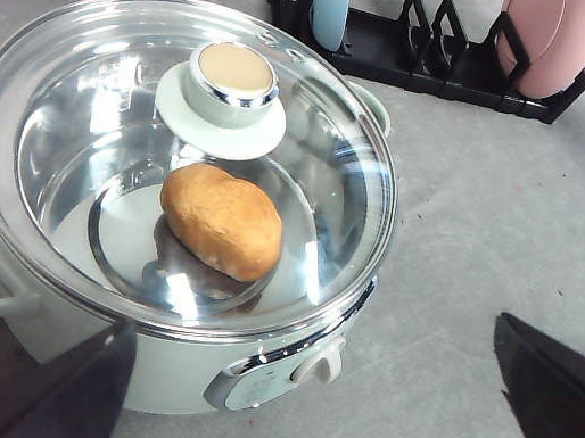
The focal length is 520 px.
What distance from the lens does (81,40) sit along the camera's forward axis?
0.319 m

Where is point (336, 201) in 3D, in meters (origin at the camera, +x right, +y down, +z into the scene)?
(0.033, -0.013, 0.382)

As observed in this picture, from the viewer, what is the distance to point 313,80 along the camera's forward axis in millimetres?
364

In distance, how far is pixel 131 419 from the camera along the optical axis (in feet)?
1.132

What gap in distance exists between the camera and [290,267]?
0.384 m

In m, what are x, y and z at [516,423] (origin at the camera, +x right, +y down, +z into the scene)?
(0.186, 0.171, 0.427)

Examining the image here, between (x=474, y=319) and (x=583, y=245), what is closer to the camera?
(x=474, y=319)

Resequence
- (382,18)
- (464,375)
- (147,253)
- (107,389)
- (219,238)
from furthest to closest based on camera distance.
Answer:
(382,18)
(464,375)
(147,253)
(219,238)
(107,389)

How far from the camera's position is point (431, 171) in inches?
22.57

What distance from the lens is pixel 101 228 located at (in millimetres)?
369

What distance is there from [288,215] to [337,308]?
0.153m

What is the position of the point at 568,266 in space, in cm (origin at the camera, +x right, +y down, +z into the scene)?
(30.2, 5.3, 55.4)

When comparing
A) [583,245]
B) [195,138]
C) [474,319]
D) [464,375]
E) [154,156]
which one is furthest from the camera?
[583,245]

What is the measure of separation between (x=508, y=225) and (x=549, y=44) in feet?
0.755

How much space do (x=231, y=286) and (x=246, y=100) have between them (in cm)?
16.2

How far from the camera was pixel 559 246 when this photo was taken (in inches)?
22.36

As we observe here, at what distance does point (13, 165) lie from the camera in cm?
27.4

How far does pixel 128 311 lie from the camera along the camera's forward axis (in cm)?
23.6

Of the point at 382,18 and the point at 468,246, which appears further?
the point at 382,18

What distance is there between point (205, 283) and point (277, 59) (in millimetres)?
165

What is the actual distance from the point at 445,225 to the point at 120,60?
349 mm

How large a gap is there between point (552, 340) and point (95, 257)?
1.010ft

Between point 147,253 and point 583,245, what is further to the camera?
point 583,245
